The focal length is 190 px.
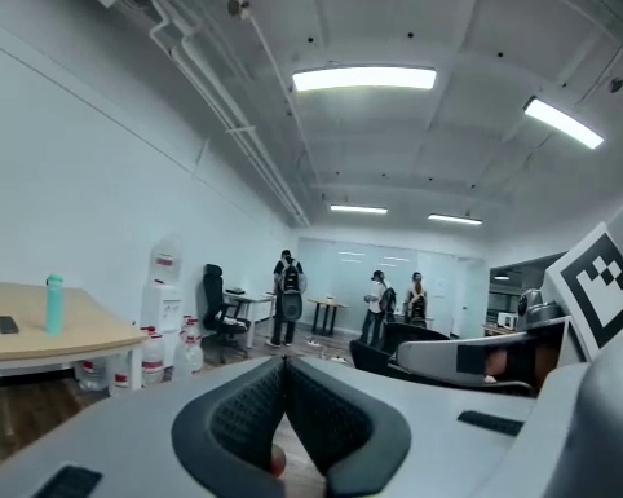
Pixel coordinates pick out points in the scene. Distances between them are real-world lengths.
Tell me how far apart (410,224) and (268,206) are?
4.34m

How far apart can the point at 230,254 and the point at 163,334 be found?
189.6 cm

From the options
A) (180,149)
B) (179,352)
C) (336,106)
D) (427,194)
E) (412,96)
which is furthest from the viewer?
(427,194)

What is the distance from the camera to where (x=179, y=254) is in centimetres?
184.1

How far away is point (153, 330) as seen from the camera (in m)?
1.38

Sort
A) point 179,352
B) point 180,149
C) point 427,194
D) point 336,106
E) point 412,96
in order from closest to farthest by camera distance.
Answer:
point 179,352
point 180,149
point 412,96
point 336,106
point 427,194

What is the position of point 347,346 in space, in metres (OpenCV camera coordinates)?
(0.838, 2.169, 4.169)

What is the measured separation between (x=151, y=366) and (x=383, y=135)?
16.698 ft

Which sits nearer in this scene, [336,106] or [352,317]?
[336,106]

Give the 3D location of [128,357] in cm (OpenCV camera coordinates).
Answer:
(-90.4, 54.8, 65.9)

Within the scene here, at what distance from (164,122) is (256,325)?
4.47 metres

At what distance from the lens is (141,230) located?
160.0cm

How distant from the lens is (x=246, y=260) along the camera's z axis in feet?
12.72

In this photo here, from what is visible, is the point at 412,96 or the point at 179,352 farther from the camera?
the point at 412,96

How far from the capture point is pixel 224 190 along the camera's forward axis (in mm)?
2996

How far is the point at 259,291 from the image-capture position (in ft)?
15.09

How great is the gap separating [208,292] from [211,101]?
2.48 m

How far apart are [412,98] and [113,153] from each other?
4.10m

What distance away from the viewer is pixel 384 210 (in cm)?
491.8

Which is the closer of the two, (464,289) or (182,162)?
(182,162)

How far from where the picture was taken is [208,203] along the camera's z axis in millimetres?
2646

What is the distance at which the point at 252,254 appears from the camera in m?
4.14

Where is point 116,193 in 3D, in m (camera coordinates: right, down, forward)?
(-1.772, -0.550, 1.289)
